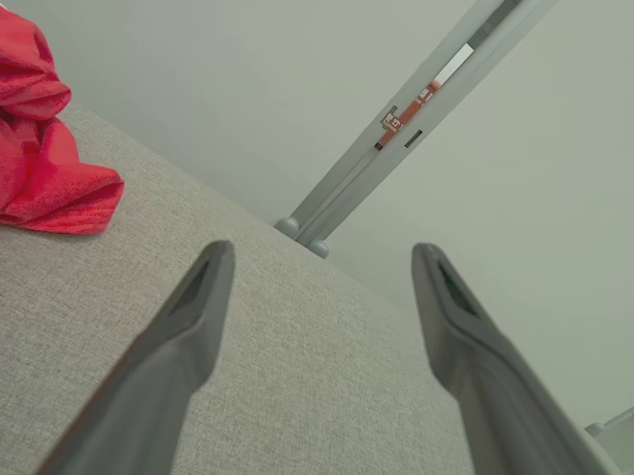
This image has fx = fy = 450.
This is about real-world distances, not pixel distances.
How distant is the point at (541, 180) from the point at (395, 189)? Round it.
Roughly 24 cm
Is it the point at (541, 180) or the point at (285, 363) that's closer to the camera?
The point at (285, 363)
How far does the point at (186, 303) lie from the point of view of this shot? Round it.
Roughly 9 cm
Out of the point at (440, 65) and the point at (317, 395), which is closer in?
The point at (317, 395)
